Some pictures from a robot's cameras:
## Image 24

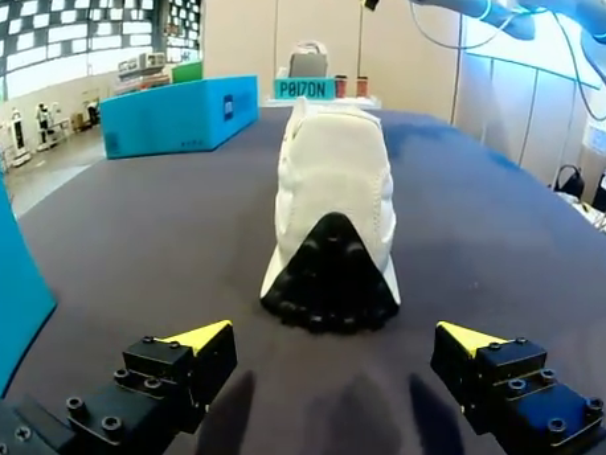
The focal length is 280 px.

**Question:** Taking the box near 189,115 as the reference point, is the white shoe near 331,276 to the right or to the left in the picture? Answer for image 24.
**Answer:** Right.

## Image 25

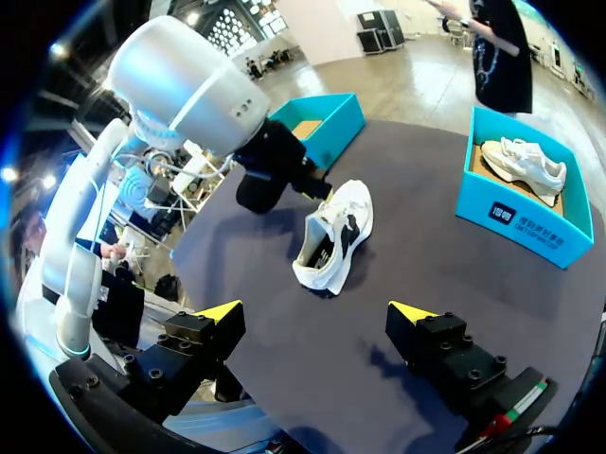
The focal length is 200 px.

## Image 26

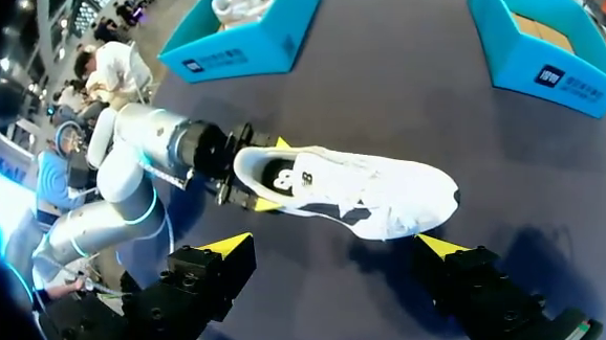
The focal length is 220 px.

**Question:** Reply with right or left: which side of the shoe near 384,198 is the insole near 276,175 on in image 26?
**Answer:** Left.

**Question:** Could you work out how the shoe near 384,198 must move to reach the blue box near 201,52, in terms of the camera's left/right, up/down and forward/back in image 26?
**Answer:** Left: 35.0 cm / up: 27.9 cm / forward: 14.3 cm.

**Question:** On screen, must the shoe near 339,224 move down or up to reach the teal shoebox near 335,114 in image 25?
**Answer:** Up.

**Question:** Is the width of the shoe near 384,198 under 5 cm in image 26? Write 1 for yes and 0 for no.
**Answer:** 0

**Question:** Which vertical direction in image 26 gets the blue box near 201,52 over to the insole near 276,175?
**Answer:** Down.

